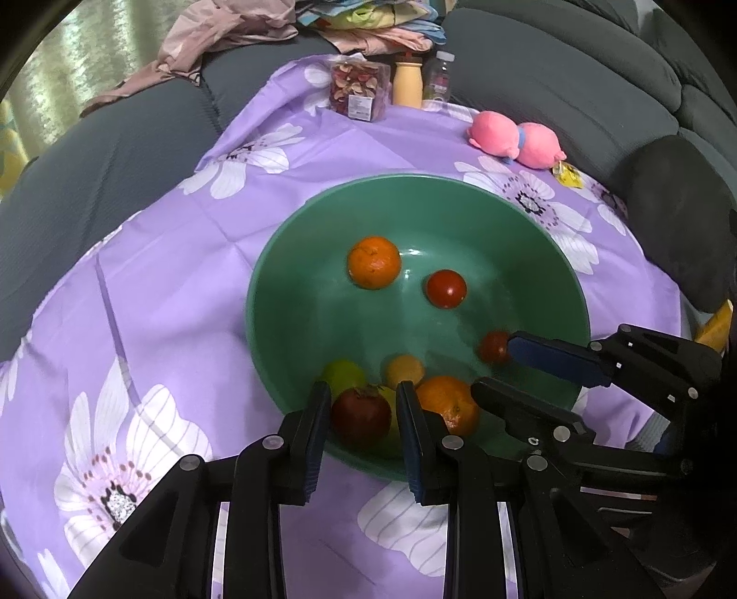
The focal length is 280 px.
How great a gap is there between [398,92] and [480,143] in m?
0.246

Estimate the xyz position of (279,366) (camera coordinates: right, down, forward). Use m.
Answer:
(-0.047, 0.027, 0.146)

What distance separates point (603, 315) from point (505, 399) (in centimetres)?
23.7

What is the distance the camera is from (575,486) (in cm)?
5.0

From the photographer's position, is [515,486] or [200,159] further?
[200,159]

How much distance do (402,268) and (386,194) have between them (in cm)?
6.5

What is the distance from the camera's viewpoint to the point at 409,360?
182 millimetres

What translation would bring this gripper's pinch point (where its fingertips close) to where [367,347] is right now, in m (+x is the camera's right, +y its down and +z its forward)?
(0.000, -0.012, 0.077)

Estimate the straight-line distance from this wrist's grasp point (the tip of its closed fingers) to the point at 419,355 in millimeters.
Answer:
84

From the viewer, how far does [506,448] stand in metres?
0.126

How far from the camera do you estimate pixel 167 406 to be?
0.157 meters

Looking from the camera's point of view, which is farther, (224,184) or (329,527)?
(224,184)

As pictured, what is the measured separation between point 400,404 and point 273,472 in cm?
5.3

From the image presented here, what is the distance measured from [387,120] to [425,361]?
470 millimetres

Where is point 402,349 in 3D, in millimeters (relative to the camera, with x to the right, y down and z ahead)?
(26, 24, 207)

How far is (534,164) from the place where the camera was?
1.272 feet

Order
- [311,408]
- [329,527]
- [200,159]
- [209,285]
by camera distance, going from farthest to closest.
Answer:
[200,159], [209,285], [329,527], [311,408]

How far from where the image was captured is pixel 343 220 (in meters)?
0.205

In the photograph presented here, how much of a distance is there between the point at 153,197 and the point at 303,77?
1.097 feet

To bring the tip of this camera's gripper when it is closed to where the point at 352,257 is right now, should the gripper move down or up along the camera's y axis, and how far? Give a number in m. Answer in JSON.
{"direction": "up", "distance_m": 0.081}

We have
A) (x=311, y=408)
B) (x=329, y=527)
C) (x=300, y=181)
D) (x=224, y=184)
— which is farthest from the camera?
(x=224, y=184)

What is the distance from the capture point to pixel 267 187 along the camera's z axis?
0.964 feet

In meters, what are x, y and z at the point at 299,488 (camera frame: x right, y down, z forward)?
(-0.018, 0.046, 0.064)

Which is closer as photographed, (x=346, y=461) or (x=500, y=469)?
(x=500, y=469)

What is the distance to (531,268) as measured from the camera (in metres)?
0.184

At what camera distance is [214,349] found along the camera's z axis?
0.585ft

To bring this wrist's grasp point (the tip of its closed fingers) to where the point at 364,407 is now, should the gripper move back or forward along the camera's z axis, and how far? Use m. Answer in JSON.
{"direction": "back", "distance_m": 0.021}
